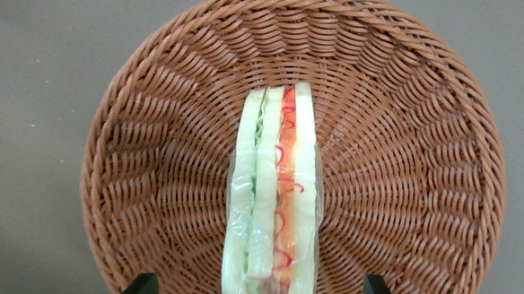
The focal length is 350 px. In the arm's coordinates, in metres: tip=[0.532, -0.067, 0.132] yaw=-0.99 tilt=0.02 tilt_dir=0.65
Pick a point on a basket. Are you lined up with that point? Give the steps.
Basket: pixel (161, 128)
Going straight down, the gripper lands at: (264, 273)
Error right in the picture: about -0.085 m
Error up in the picture: about 0.069 m
Picture right, in the arm's axes = (cos(yaw), sin(yaw)) = (cos(-0.99), sin(-0.99)) = (0.549, -0.836)
Picture up, in the arm's axes = (-sin(yaw), cos(yaw)) = (0.836, 0.549)
Move = error right * picture right + error up * picture up = -0.085 * (0.549, -0.836) + 0.069 * (0.836, 0.549) = (0.011, 0.109) m
Target = tip + move = (0.532, -0.067) + (0.011, 0.109) = (0.543, 0.042) m
Distance to move = sqrt(0.011^2 + 0.109^2) = 0.110 m
Lined up (within 0.02 m)? 0.110 >= 0.02, so no
